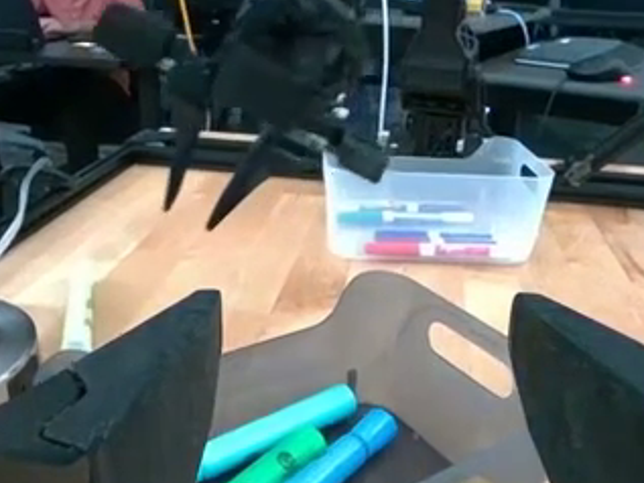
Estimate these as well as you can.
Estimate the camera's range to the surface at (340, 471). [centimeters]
The camera is 32.3 cm from the surface at (340, 471).
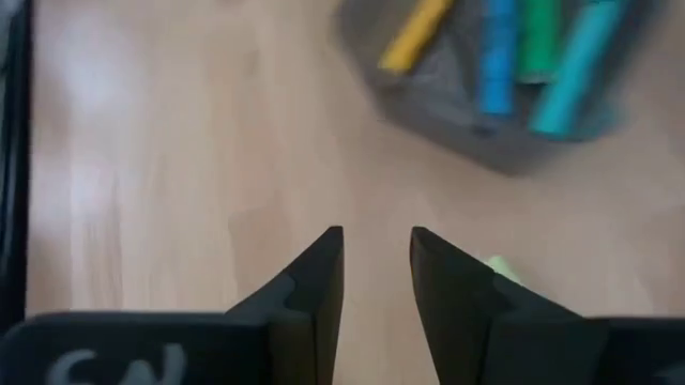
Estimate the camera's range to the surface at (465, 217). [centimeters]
The camera is 22.1 cm from the surface at (465, 217).
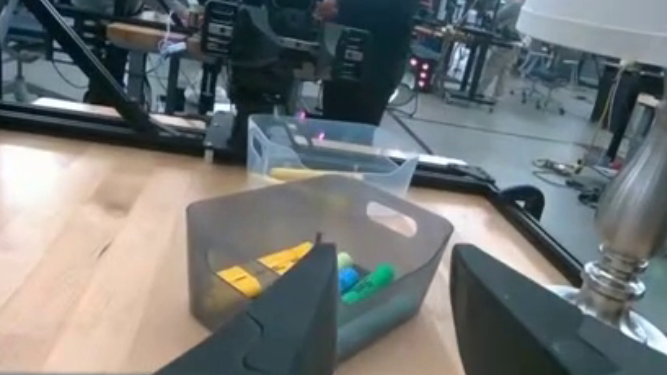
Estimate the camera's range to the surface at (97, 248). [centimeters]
The camera is 42.0 cm from the surface at (97, 248).
